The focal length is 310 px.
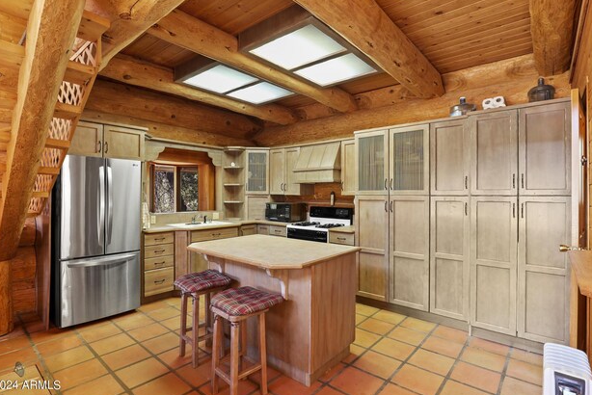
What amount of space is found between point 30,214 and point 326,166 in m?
3.57

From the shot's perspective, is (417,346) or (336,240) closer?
(417,346)

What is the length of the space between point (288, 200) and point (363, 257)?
2.01 m

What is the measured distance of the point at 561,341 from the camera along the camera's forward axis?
261 centimetres

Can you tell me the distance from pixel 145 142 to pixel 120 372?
2974 mm

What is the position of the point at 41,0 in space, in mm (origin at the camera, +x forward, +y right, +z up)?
(1495, -1225, 952)

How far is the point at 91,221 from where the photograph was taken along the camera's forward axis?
3298 millimetres

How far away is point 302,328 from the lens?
89.0 inches

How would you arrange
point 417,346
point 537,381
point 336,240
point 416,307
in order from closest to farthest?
point 537,381
point 417,346
point 416,307
point 336,240

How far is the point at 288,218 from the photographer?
5.05m

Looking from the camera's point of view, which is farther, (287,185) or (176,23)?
(287,185)

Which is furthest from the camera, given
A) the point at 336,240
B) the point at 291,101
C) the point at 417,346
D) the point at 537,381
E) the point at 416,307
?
the point at 291,101

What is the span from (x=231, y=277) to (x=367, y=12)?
2.46 meters

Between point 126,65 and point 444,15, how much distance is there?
327cm

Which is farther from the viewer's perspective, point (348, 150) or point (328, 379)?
point (348, 150)

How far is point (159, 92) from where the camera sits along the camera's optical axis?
461cm

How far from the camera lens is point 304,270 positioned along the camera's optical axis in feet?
7.38

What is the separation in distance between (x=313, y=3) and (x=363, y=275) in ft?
9.94

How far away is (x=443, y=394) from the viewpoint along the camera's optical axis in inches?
84.7

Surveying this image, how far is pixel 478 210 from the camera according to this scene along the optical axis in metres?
3.01

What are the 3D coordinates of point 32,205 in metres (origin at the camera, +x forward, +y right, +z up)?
(3.34, -2.85, -0.09)

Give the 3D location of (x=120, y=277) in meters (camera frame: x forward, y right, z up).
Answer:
(3.52, -2.01, -0.92)

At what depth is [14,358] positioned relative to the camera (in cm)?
264
